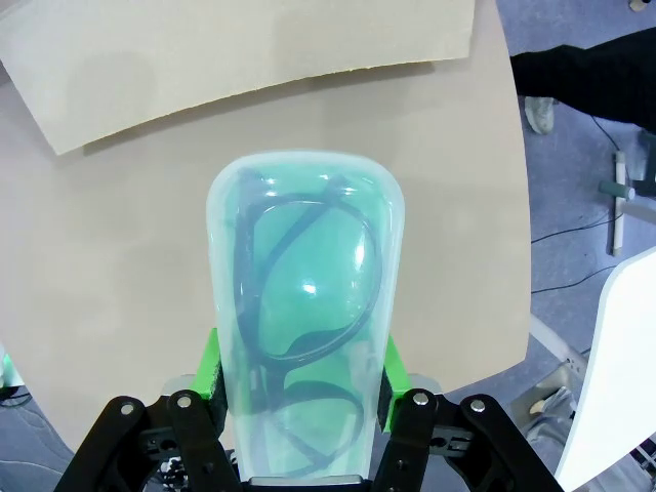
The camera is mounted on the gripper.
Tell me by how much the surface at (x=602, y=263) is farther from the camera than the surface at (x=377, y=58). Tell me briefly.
With the surface at (x=377, y=58) set to zero depth, the surface at (x=602, y=263) sits at 49.0 in.
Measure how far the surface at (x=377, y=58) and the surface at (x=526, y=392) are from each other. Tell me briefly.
Measured point to point, the surface at (x=377, y=58) and the surface at (x=526, y=392) are 76.1 in apart.
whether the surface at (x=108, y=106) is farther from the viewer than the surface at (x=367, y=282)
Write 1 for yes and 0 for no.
1
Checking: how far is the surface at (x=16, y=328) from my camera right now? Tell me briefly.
From the viewpoint of this photo, the surface at (x=16, y=328) is 11.8 in away.
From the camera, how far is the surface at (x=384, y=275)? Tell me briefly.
Looking through the camera, the surface at (x=384, y=275) is about 4.3 in away.
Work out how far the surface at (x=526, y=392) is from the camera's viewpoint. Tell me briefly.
Along the camera's viewing axis, the surface at (x=526, y=392) is 65.2 in out.
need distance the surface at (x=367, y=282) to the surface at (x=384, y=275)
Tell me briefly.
Between the surface at (x=367, y=282) and the surface at (x=384, y=275), the distance is 0.2 in.
